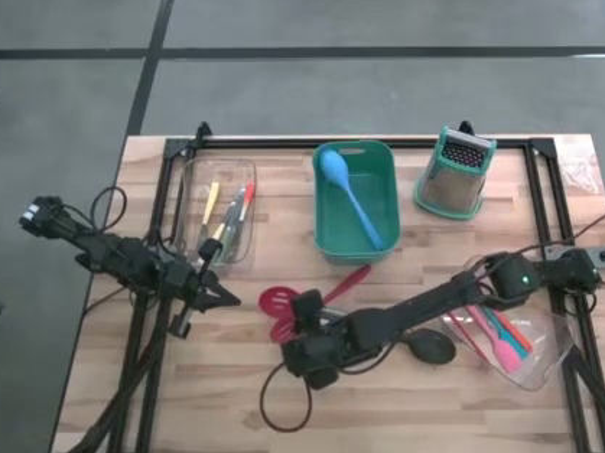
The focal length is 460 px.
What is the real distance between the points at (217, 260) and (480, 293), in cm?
50.1
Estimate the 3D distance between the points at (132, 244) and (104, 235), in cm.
13.0
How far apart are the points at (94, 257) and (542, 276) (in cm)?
80.5
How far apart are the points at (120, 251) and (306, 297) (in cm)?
33.8
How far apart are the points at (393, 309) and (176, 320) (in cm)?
37.7
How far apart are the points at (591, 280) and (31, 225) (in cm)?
109.9
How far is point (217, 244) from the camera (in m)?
0.858
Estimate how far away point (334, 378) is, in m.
0.901
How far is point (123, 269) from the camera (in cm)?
76.1
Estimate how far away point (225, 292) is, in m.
0.844
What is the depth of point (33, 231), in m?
0.919
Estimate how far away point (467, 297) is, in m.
0.703
